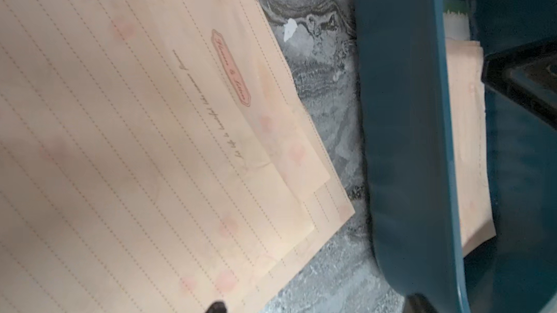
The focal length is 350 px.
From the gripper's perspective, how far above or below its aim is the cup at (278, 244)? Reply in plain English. I can't find the cup in this picture.
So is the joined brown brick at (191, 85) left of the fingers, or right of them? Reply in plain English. I'd need a view that shows the joined brown brick, and this one doesn't.
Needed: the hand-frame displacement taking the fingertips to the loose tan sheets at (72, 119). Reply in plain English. 86 mm to the left, 31 mm up and 46 mm forward from the fingertips.
